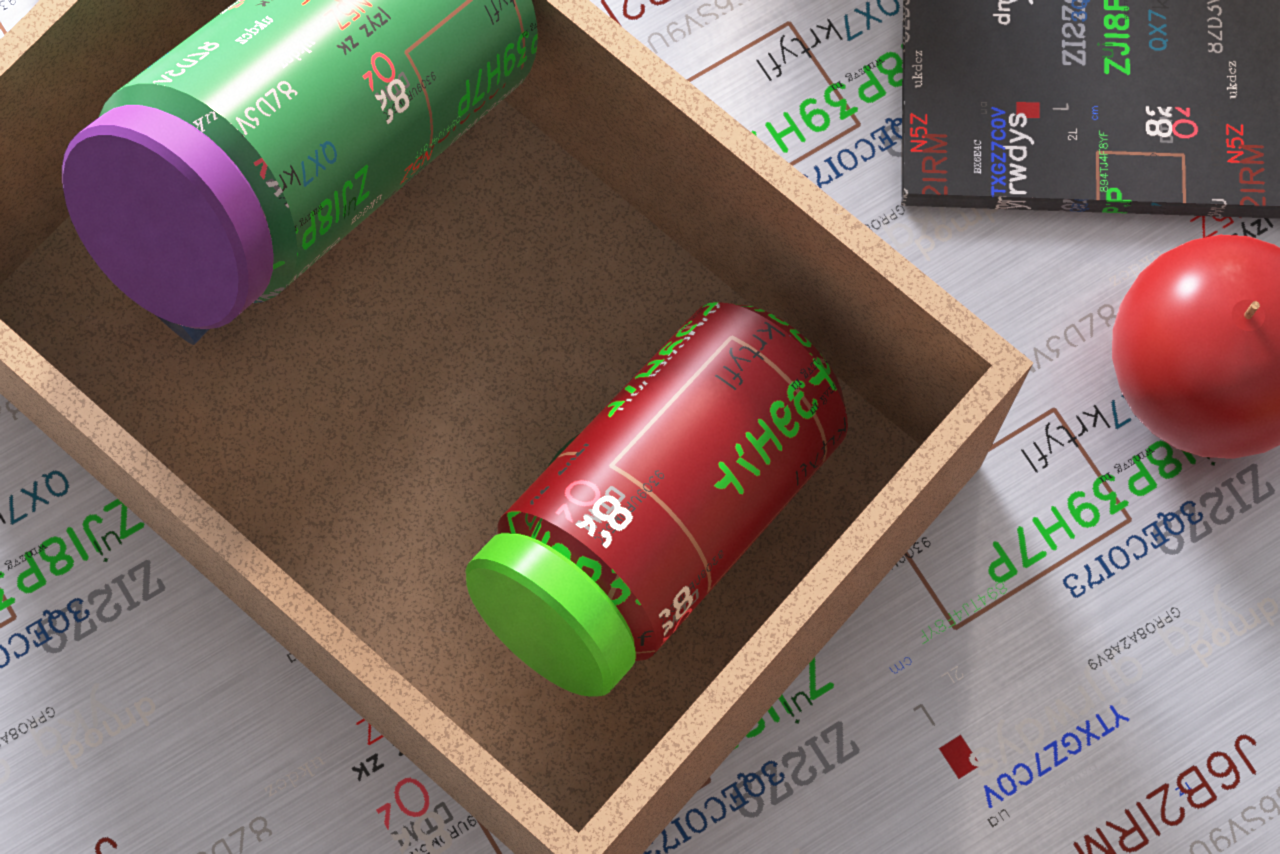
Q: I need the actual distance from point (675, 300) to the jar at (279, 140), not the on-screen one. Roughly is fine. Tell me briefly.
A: About 21 centimetres.
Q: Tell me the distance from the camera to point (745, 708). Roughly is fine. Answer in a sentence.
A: I'd say 81 centimetres.
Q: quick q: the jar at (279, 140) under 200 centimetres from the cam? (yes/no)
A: Yes
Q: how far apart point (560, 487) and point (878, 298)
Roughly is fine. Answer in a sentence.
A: They're about 11 centimetres apart.
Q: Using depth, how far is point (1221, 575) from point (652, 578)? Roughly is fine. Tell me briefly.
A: Best guess: 21 centimetres.
